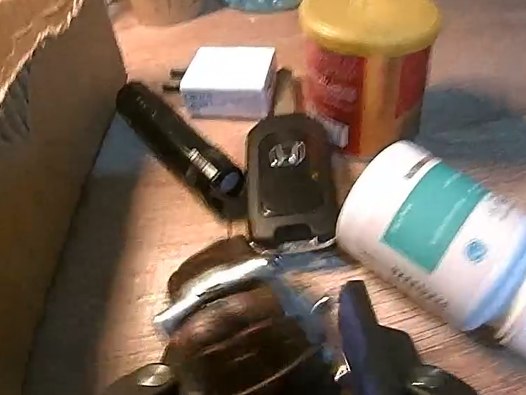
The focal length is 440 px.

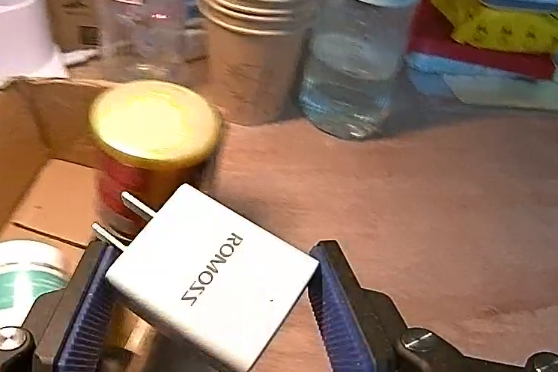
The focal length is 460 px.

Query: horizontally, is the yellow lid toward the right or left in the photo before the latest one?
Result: right
